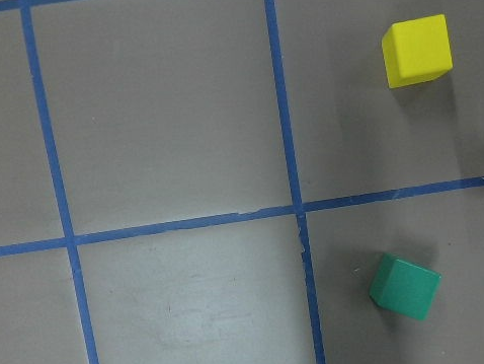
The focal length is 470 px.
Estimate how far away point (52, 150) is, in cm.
46.7
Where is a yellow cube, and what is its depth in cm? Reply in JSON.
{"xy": [417, 54], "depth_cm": 42.6}
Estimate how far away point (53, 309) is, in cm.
49.3
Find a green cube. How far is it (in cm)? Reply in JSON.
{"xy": [403, 287], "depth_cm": 44.4}
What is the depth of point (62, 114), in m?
0.461
